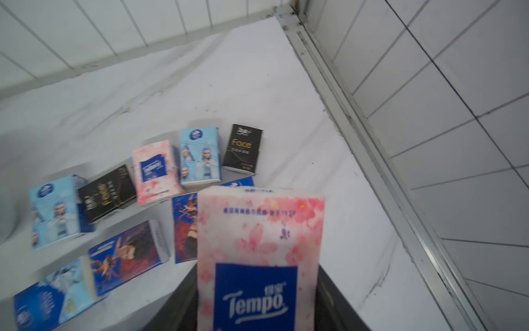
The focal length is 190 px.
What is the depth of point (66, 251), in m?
0.23
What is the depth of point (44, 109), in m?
0.29
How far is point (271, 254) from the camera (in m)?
0.07
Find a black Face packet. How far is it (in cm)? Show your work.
Position in the image: (241, 155)
Edges: (238, 171), (248, 126)
Apparent span = sqrt((248 - 238)^2 + (171 - 126)^2) = 46 px
True span: about 6.5 cm
Distance = focal length * true span / apparent span = 190 * 6.5 / 46 = 26.8 cm
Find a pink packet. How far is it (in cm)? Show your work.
Position in the image: (259, 226)
Edges: (198, 258), (318, 259)
Apparent span = sqrt((318 - 198)^2 + (259 - 258)^2) = 120 px
True span: about 4.6 cm
Distance = focal length * true span / apparent span = 190 * 4.6 / 120 = 7.3 cm
